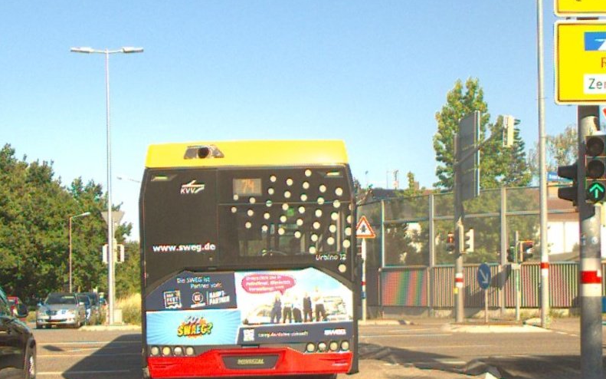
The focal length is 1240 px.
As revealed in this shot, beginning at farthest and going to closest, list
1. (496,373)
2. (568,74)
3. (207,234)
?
1. (496,373)
2. (568,74)
3. (207,234)

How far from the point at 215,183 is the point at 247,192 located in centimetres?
38

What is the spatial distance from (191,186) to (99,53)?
91.3ft

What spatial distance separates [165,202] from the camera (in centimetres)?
1398

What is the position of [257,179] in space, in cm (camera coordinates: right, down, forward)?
(-52, -10, 1407)

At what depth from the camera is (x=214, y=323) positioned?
1395 centimetres

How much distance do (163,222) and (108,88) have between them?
27685mm

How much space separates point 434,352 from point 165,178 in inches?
381

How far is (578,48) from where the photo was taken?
15.8 metres

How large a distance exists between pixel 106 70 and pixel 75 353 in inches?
740

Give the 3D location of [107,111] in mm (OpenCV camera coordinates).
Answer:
(-6431, -2425, 40787)

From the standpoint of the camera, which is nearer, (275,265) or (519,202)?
(275,265)

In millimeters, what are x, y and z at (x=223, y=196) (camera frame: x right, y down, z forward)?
(-902, 83, 13989)

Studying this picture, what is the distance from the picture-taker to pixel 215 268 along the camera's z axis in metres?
14.0

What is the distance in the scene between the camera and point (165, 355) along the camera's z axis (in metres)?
13.9

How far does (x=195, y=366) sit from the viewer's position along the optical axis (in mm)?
13925

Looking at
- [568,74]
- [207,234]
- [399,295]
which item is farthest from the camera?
[399,295]

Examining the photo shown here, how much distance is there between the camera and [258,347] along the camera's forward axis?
549 inches

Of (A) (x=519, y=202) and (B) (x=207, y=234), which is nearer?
(B) (x=207, y=234)

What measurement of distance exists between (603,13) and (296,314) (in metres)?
5.51

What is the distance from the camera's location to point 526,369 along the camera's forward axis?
18154mm

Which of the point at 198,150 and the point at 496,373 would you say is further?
the point at 496,373

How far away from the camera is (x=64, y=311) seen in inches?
1993
